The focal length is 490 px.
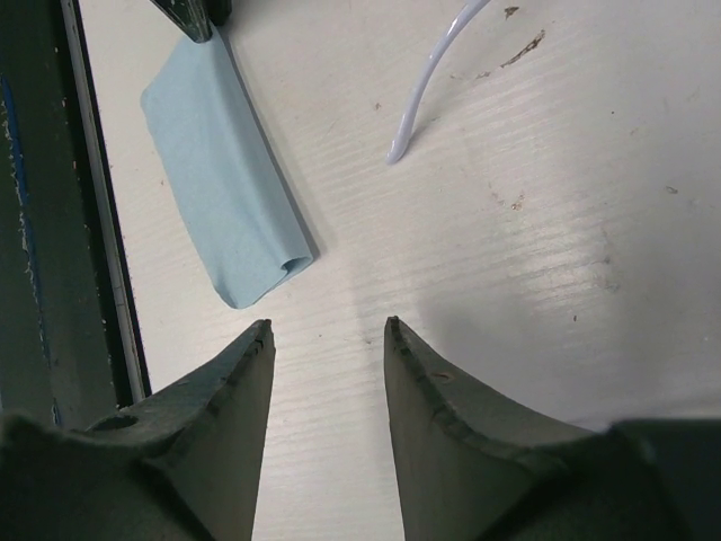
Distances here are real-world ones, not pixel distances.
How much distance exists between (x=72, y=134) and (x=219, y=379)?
0.965 feet

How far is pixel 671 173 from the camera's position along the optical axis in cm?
16.0

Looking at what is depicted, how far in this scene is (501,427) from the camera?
0.071 metres

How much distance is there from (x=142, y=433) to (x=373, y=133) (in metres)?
0.168

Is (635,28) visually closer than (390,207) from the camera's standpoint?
Yes

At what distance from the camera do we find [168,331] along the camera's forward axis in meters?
0.261

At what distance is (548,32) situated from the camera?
177 millimetres

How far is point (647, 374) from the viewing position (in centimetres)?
16.2

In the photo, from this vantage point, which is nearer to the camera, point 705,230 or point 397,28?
point 705,230

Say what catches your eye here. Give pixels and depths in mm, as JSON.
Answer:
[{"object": "cloth", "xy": [231, 192], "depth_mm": 239}]

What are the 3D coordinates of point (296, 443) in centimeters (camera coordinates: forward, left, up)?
(22.3, 3.0, -8.0)

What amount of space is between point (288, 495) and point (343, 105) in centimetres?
18.0

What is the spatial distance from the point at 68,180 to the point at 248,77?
0.161 m

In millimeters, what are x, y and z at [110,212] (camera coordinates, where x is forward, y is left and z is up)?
(294, 156, 36)

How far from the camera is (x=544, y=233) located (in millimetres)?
177

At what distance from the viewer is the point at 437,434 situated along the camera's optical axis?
0.074 metres

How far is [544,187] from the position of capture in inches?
6.97

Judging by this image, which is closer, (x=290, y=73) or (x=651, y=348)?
(x=651, y=348)
